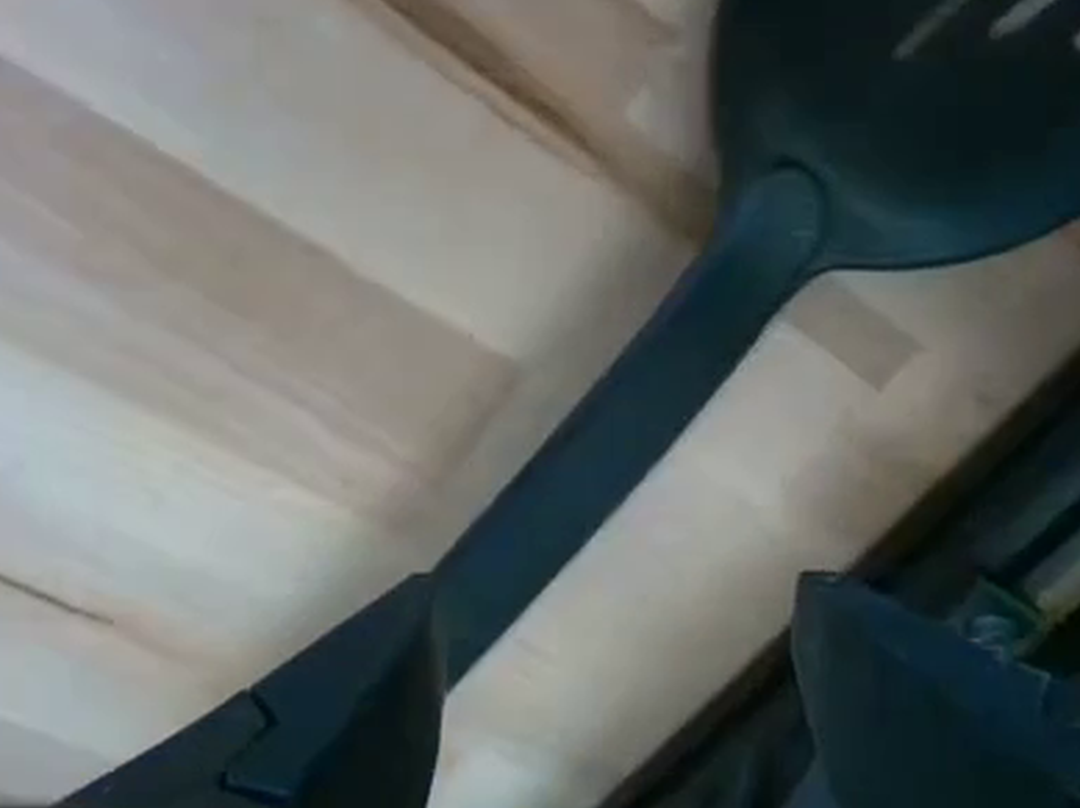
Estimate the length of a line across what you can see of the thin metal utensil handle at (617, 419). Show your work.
True size ≈ 1.8 cm
Endpoints: (585, 394), (661, 455)
Size in pixels = √((661 - 585)² + (455 - 394)²) = 97 px
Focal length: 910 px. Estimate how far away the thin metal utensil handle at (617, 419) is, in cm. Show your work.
Depth = focal length × true size / size in pixels = 910 × 1.8 / 97 = 16.9 cm
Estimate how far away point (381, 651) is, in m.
0.08
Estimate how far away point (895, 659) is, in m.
0.08
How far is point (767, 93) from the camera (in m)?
0.13
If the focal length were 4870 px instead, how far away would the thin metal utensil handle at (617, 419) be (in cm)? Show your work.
Depth = focal length × true size / size in pixels = 4870 × 1.8 / 97 = 90.4 cm
